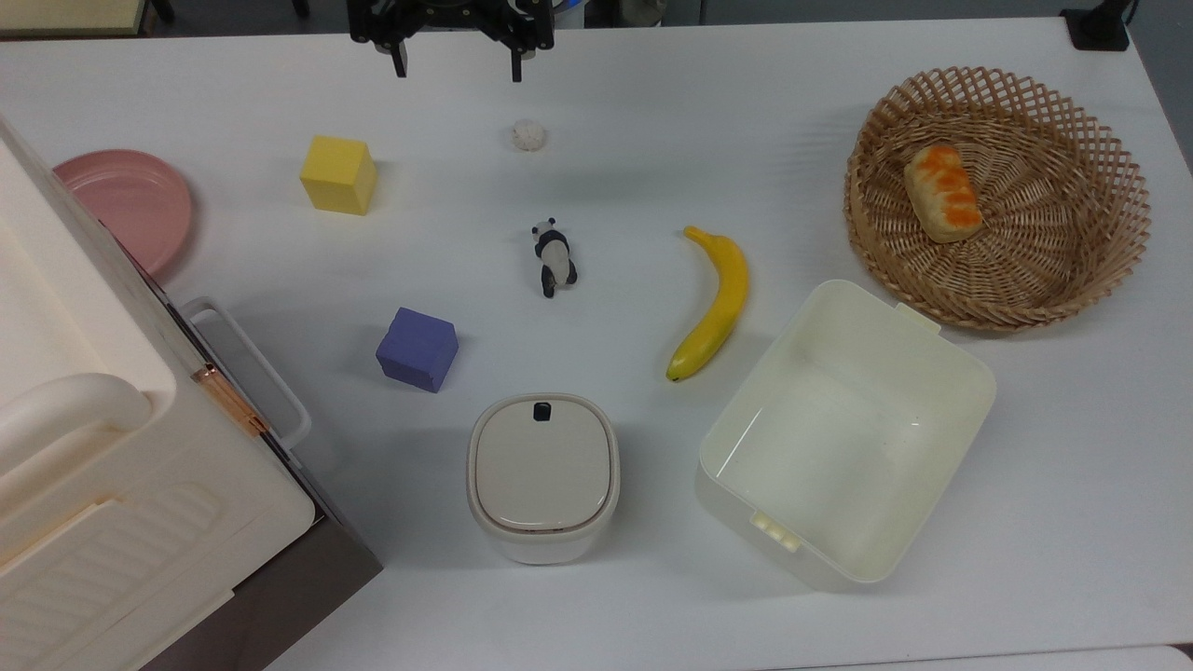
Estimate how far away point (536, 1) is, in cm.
58.7
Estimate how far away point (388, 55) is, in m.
0.65
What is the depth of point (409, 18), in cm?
59.9
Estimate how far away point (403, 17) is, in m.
0.61
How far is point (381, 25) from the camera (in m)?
0.63
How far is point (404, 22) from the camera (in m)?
0.60
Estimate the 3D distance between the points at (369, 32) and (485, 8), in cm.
9.3
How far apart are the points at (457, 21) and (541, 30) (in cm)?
6.2
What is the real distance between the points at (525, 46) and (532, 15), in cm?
3.5
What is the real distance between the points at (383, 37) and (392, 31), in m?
0.02
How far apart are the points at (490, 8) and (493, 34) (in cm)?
2.2
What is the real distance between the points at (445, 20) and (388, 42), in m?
0.05
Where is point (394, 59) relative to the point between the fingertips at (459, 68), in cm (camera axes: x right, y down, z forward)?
-4.6, 0.2, -2.8
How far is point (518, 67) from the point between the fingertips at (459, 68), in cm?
5.4
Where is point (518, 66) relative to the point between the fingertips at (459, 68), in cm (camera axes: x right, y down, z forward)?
5.1, 0.5, -2.1
